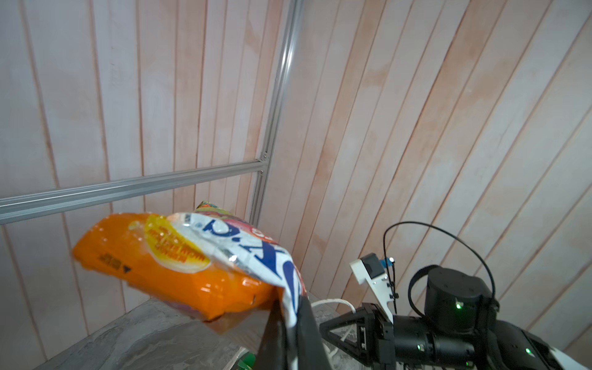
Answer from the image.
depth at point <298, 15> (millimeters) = 658
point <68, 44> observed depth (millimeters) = 331
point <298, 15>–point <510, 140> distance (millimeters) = 663
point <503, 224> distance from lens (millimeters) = 520
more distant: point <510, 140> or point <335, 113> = point <335, 113>
